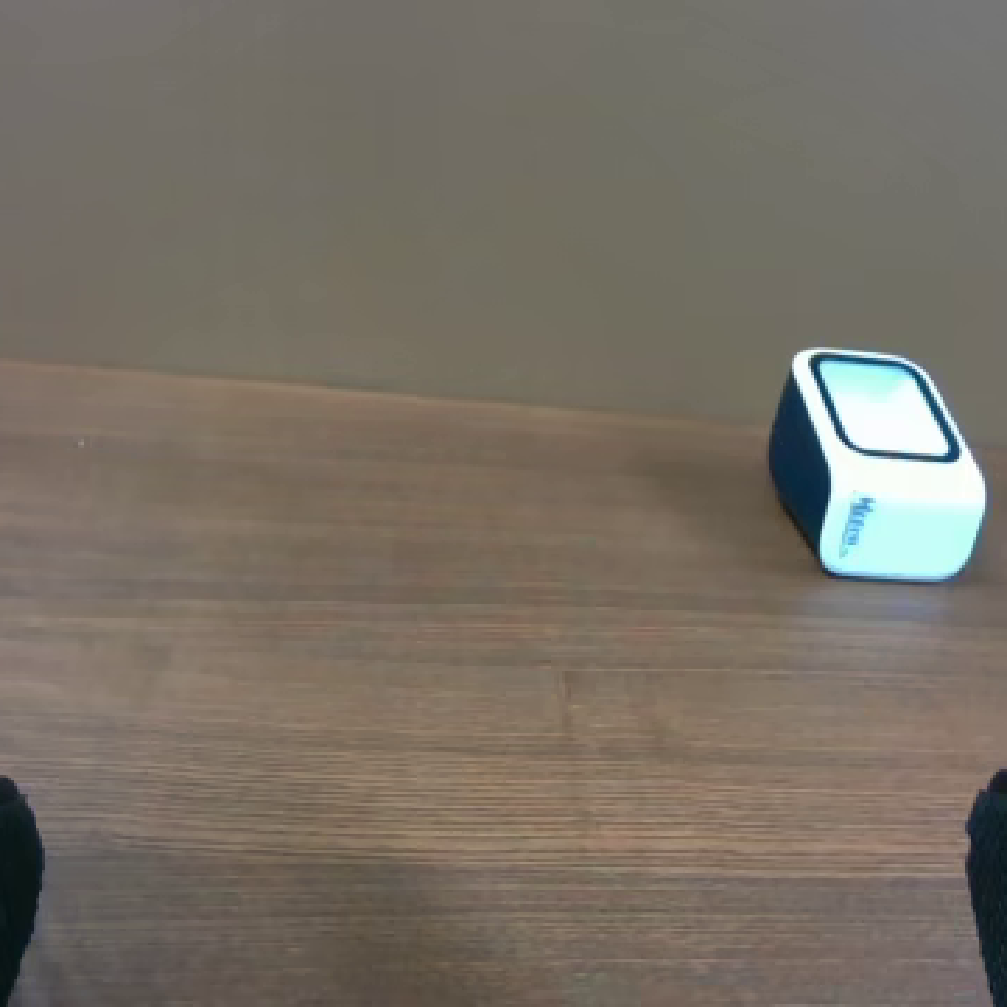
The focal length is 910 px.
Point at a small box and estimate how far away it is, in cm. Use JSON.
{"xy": [871, 460], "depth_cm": 46.6}
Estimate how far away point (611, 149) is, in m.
0.546
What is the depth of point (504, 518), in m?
0.491
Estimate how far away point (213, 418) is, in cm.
55.0
